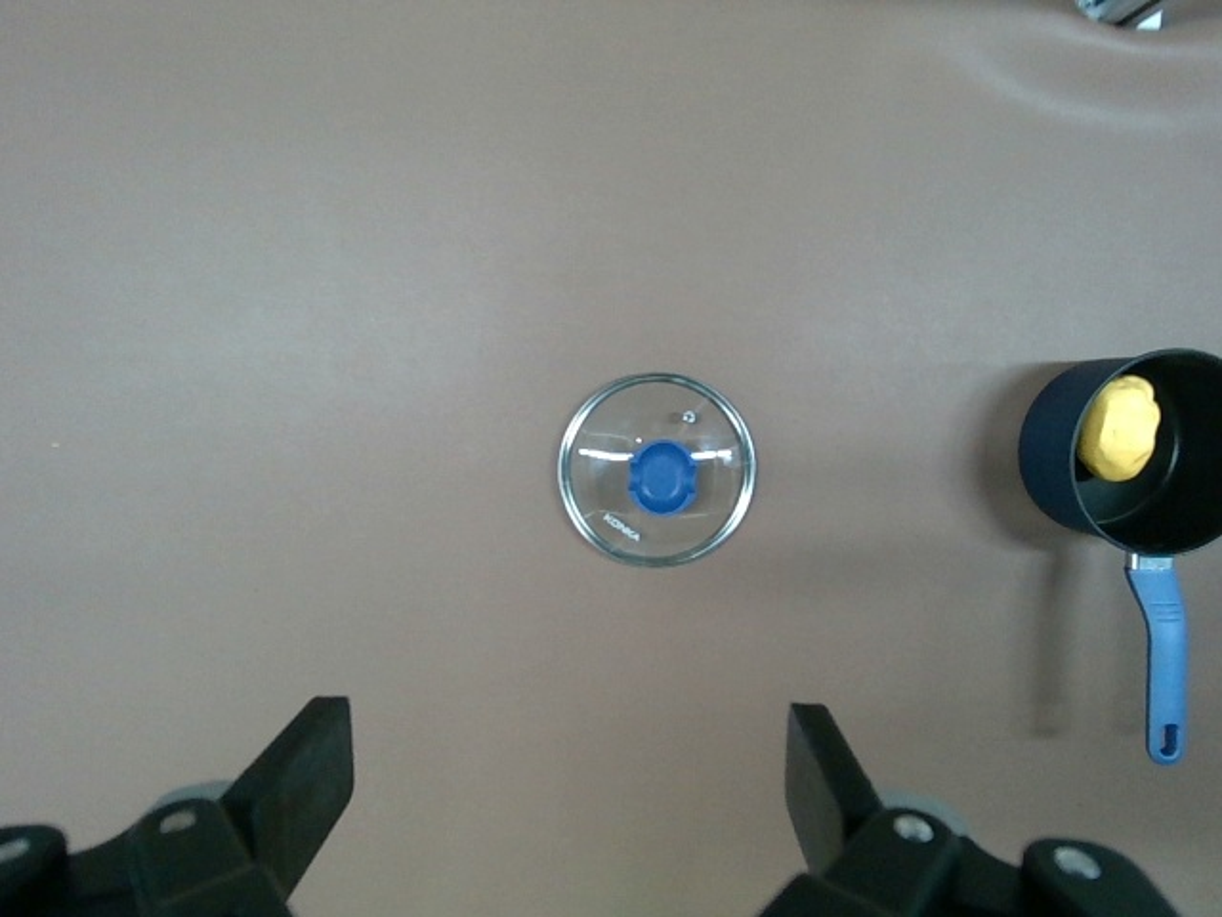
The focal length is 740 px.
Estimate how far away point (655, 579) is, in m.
0.66
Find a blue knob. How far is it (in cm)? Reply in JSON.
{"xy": [663, 467], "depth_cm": 59.5}
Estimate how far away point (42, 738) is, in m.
0.64
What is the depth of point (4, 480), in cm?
61.9
